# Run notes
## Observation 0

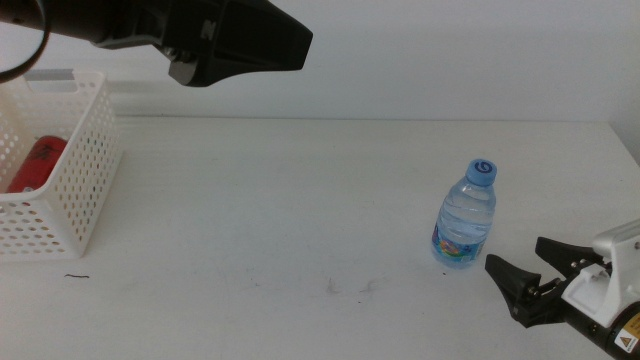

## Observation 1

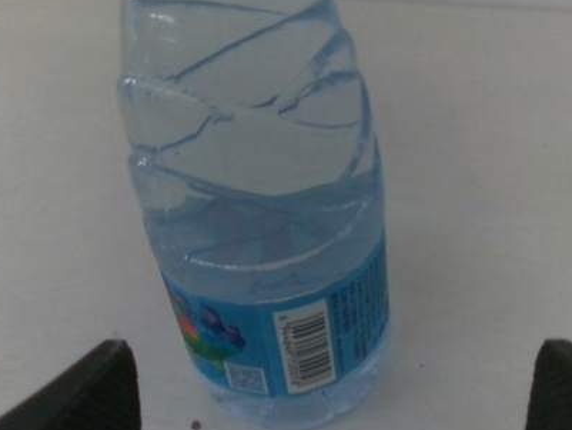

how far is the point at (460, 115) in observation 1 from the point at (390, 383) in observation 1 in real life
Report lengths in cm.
About 17.6 centimetres apart.

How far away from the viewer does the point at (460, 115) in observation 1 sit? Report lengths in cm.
33.8 centimetres or so.

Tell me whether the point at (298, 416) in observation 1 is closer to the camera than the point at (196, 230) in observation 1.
no

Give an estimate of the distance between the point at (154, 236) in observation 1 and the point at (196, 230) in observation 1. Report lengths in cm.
About 1.9 centimetres apart.

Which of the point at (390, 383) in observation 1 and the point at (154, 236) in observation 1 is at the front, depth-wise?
Closer: the point at (154, 236) in observation 1

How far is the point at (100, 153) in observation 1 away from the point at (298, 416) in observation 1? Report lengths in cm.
About 20.9 centimetres apart.

